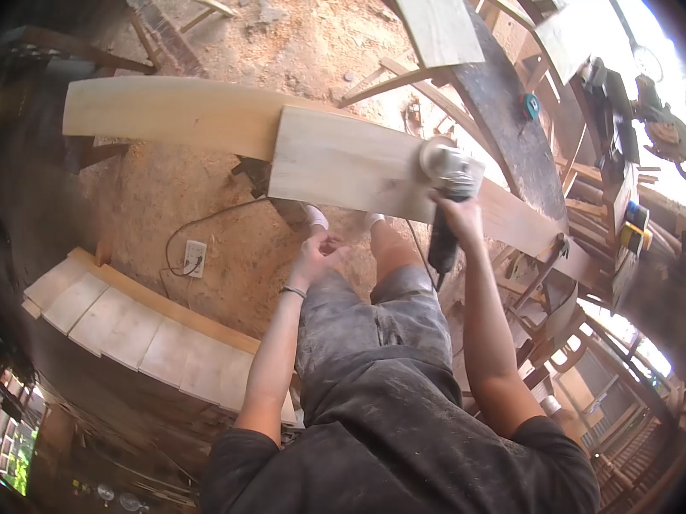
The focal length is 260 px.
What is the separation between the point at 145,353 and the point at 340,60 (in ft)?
4.87

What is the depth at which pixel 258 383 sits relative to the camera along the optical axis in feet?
1.25

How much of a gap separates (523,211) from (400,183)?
1.492 feet

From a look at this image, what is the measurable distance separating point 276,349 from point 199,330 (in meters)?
0.98

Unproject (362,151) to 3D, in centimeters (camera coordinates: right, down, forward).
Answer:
(3.8, -19.6, 46.3)

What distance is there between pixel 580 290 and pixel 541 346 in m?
0.83

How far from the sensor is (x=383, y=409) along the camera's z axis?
26.9 cm

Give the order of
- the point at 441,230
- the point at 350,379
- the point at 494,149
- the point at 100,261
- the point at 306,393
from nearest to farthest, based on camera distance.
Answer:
the point at 350,379
the point at 306,393
the point at 441,230
the point at 494,149
the point at 100,261

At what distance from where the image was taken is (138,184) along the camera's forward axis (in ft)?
3.10

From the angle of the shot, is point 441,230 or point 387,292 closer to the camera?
point 441,230

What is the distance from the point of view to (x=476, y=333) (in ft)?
1.26

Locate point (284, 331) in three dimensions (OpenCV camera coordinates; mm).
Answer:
(-105, 135, 456)

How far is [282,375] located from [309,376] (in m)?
0.07

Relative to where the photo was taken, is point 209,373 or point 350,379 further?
point 209,373

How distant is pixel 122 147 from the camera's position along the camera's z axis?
0.81 metres

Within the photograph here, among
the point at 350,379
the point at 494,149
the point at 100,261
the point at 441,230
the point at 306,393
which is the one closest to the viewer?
the point at 350,379

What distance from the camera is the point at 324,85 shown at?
0.97 metres

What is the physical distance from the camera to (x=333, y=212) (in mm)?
1248

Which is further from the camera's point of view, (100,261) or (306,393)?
(100,261)

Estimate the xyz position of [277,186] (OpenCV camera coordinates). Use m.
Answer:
(-0.120, -0.131, 0.467)

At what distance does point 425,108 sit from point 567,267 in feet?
3.14

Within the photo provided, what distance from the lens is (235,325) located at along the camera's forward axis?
141.3 cm

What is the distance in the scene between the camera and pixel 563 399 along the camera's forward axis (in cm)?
253.6
